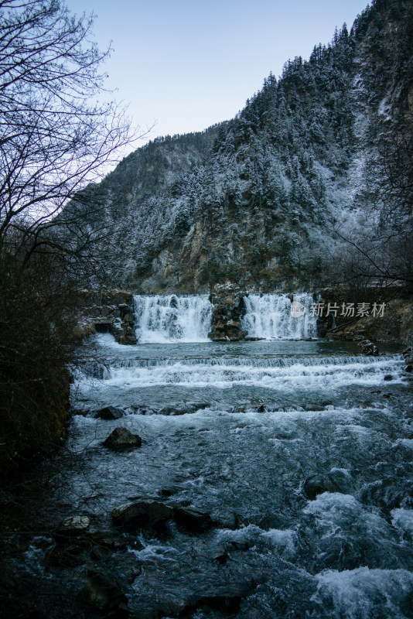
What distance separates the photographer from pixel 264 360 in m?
14.8

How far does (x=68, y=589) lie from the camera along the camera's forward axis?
10.1 ft

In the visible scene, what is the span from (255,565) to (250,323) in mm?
25656

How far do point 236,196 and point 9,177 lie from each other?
5104 cm

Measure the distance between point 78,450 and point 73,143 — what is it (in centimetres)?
537

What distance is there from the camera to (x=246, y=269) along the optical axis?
4791 cm

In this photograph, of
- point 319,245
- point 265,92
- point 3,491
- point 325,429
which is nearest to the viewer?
point 3,491

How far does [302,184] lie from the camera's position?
54.1 meters

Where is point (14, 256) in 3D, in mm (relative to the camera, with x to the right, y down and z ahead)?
(-2502, -690, 4410)

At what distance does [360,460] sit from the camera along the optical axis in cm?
631

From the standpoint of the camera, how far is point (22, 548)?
140 inches

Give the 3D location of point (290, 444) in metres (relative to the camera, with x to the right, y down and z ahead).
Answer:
(1.76, 2.83, 7.11)

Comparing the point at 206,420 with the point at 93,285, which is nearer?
the point at 93,285

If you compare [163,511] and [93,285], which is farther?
[93,285]

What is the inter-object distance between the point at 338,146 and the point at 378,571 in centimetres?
7593

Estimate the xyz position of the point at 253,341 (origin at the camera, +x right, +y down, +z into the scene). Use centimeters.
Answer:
(348, 239, 2520)

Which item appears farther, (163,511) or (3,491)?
(163,511)

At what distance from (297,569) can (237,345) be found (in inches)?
754

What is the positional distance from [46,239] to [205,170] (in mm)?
63576

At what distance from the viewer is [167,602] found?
316 cm

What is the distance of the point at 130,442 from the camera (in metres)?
6.93

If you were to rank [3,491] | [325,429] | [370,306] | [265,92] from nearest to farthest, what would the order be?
[3,491]
[325,429]
[370,306]
[265,92]

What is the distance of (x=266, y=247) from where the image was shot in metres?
48.2
